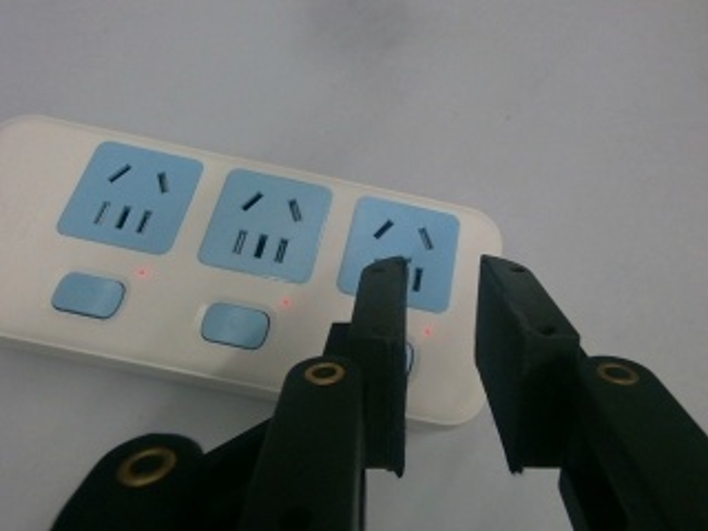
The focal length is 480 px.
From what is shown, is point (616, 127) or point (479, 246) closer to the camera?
point (479, 246)

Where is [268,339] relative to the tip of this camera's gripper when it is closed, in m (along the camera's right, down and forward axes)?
(-0.044, 0.013, 0.026)

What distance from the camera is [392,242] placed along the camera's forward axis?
5.94 inches

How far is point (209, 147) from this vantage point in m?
0.20

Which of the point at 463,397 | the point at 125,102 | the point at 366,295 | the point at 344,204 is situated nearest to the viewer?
the point at 366,295

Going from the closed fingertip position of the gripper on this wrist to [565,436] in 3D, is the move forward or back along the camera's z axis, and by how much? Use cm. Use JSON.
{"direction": "back", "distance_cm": 3.7}

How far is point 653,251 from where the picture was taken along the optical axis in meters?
0.19

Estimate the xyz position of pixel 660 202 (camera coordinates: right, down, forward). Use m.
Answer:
(0.133, -0.027, 0.196)

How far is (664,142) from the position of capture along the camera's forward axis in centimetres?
20.8

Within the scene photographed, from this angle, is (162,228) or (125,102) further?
(125,102)

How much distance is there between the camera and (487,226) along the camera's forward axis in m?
0.15

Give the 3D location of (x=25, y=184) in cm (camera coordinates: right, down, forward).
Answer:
(-9.9, -2.4, 15.4)

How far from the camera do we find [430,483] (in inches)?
5.94

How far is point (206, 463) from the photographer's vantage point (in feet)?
0.21

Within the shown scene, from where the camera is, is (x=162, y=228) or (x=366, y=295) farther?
(x=162, y=228)

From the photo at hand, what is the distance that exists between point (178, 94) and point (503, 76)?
0.14 m

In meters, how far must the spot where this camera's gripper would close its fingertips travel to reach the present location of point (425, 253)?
0.04

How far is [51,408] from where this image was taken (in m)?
0.16

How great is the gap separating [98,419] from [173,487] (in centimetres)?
11.8

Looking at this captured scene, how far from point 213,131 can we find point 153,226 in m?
0.07

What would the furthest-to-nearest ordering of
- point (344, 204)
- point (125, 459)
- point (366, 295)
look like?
point (344, 204), point (366, 295), point (125, 459)

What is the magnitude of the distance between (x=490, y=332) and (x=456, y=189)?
11.3cm

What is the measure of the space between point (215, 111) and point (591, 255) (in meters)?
0.17

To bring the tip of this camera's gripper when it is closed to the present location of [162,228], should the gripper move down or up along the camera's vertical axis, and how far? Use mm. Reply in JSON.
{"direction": "up", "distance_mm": 19}

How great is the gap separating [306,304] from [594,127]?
0.522ft

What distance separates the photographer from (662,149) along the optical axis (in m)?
0.21

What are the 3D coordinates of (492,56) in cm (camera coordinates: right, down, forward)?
(6.6, -10.0, 22.3)
